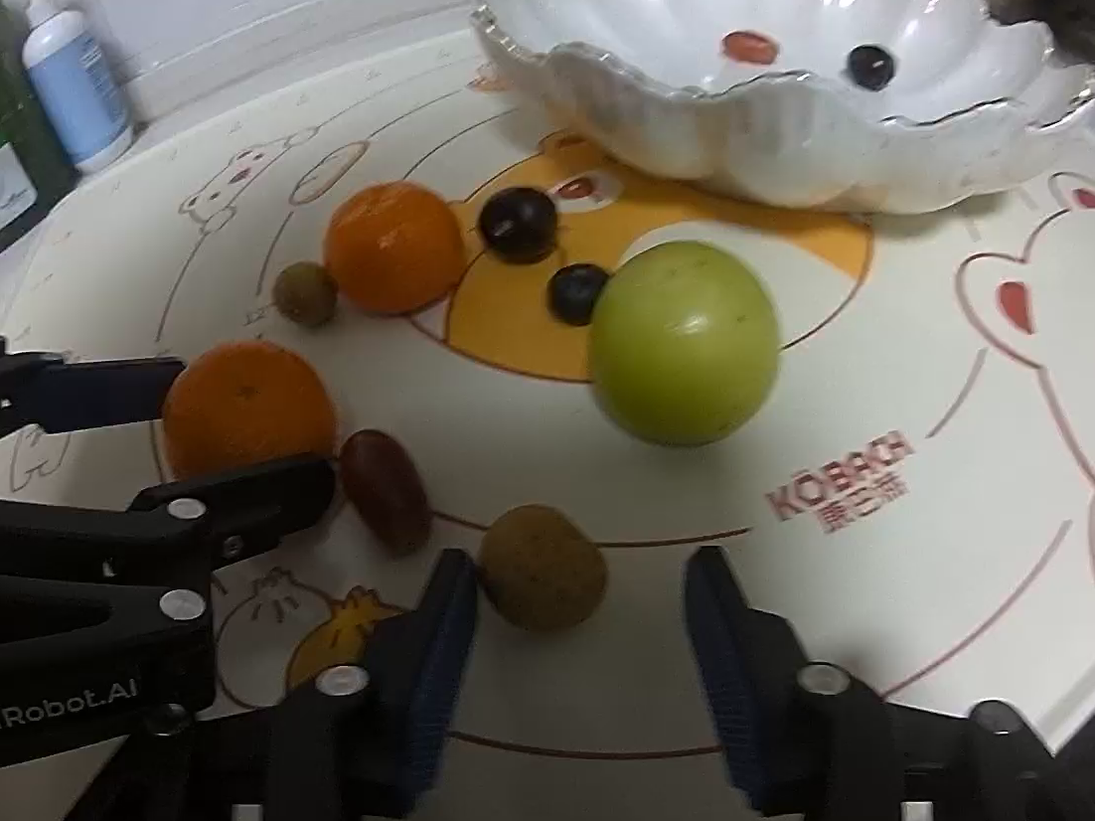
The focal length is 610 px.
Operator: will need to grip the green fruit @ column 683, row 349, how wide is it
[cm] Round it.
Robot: 4 cm.
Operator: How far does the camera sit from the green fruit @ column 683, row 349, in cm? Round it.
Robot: 13 cm.
